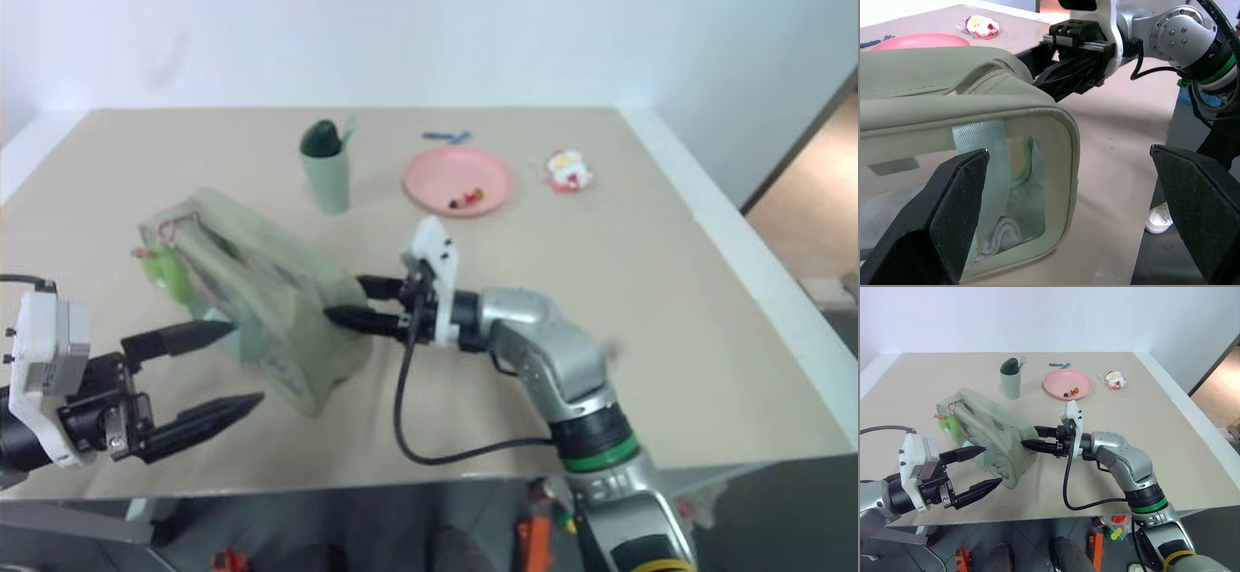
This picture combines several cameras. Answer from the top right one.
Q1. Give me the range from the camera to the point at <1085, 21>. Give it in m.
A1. 0.213m

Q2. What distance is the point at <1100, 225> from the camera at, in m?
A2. 0.237m

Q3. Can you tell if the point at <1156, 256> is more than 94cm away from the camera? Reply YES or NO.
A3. NO

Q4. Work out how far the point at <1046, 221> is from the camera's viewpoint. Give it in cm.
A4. 19.1cm

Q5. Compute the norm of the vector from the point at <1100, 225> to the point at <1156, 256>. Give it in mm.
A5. 238mm

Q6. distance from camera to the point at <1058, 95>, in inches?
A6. 7.8in

